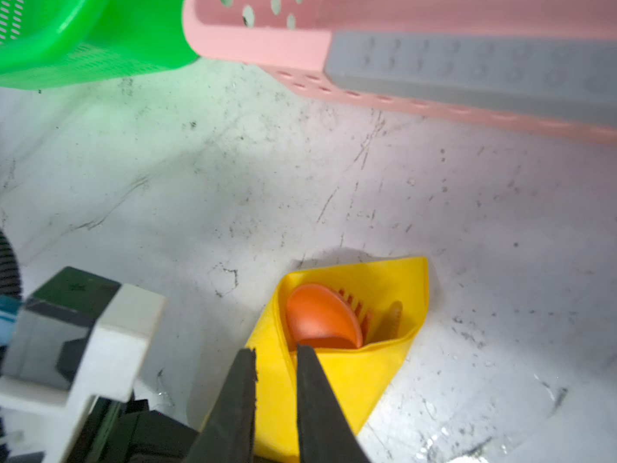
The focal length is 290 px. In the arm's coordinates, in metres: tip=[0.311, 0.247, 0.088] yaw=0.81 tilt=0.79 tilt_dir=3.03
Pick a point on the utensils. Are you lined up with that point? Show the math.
Utensils: at (329, 321)
Spot straight below the gripper: (327, 321)
Gap right in the image ≈ 0.001 m
Gap up in the image ≈ 0.001 m
Image right, in the arm's axes = (cos(yaw), sin(yaw)) = (cos(0.81), sin(0.81)) = (0.689, 0.724)
Image up, in the arm's axes = (-sin(yaw), cos(yaw)) = (-0.724, 0.689)
Move = gap right × image right + gap up × image up = 0.001 × (0.689, 0.724) + 0.001 × (-0.724, 0.689) = (0.000, 0.001) m
Goal = tip + move = (0.311, 0.247) + (0.000, 0.001) = (0.311, 0.248) m
Length of the move = √(0.000² + 0.001²) = 0.001 m
Lined up (within 0.02 m)? 0.001 < 0.02, so yes
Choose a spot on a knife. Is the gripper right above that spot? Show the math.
Knife: at (395, 317)
Spot straight below the gripper: (327, 321)
Gap right in the image ≈ 0.028 m
Gap up in the image ≈ 0.002 m
Image right, in the arm's axes = (cos(yaw), sin(yaw)) = (cos(0.81), sin(0.81)) = (0.689, 0.724)
Image up, in the arm's axes = (-sin(yaw), cos(yaw)) = (-0.724, 0.689)
Move = gap right × image right + gap up × image up = 0.028 × (0.689, 0.724) + 0.002 × (-0.724, 0.689) = (0.018, 0.022) m
Goal = tip + move = (0.311, 0.247) + (0.018, 0.022) = (0.329, 0.269) m
Length of the move = √(0.018² + 0.022²) = 0.028 m
Lined up (within 0.02 m)? 0.028 ≥ 0.02, so no
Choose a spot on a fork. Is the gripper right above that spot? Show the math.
Fork: at (364, 321)
Spot straight below the gripper: (327, 321)
Gap right in the image ≈ 0.015 m
Gap up in the image ≈ 0.000 m
Image right, in the arm's axes = (cos(yaw), sin(yaw)) = (cos(0.81), sin(0.81)) = (0.689, 0.724)
Image up, in the arm's axes = (-sin(yaw), cos(yaw)) = (-0.724, 0.689)
Move = gap right × image right + gap up × image up = 0.015 × (0.689, 0.724) + 0.000 × (-0.724, 0.689) = (0.010, 0.011) m
Goal = tip + move = (0.311, 0.247) + (0.010, 0.011) = (0.321, 0.258) m
Length of the move = √(0.010² + 0.011²) = 0.015 m
Lined up (within 0.02 m)? 0.015 < 0.02, so yes
